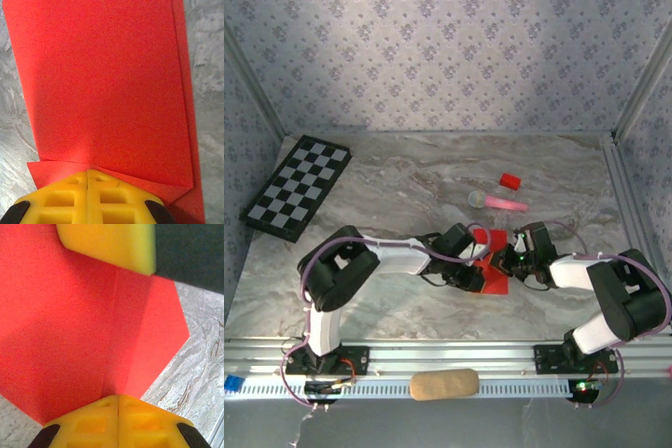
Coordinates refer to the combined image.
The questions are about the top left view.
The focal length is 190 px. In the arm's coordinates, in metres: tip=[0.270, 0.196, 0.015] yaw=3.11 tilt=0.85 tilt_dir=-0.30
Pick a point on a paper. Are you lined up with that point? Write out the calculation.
Paper: pixel (104, 81)
Where the gripper would land if lowered vertically: (90, 178)
Gap right in the picture ≈ 0.010 m
Gap up in the picture ≈ 0.049 m
Picture right, in the arm's axes = (cos(yaw), sin(yaw)) = (cos(3.11), sin(3.11)) = (-1.000, 0.032)
Picture up, in the arm's axes = (-sin(yaw), cos(yaw)) = (-0.032, -1.000)
Move = gap right * picture right + gap up * picture up = 0.010 * (-1.000, 0.032) + 0.049 * (-0.032, -1.000) = (-0.012, -0.049) m
Goal = tip + move = (0.270, 0.196) + (-0.012, -0.049) = (0.258, 0.147) m
Distance to move = sqrt((-0.012)^2 + (-0.049)^2) = 0.050 m
Lined up (within 0.02 m)? 0.050 >= 0.02, so no
